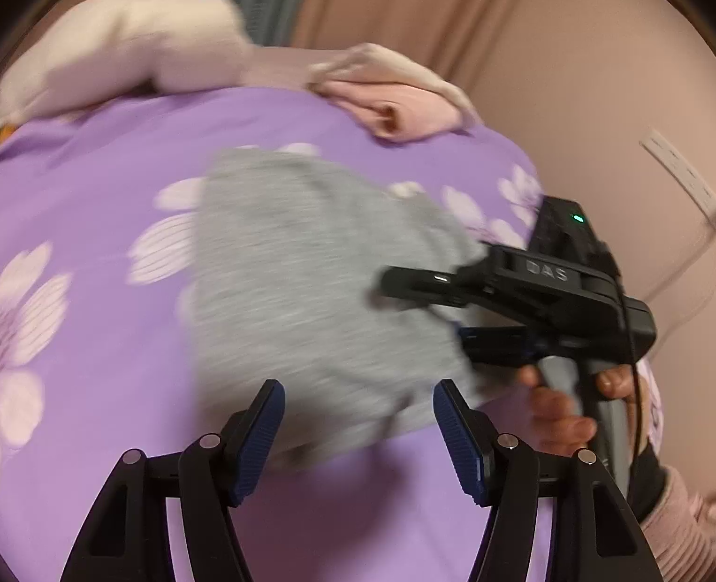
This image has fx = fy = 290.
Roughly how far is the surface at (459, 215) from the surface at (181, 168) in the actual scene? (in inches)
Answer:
About 14.6 inches
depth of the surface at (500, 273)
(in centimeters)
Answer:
About 11.4 centimeters
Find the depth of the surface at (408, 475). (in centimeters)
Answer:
About 15.2 centimeters
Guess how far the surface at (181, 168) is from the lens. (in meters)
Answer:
About 0.279 meters
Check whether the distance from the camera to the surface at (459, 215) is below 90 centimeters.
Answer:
Yes
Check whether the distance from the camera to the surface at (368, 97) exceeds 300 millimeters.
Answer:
Yes
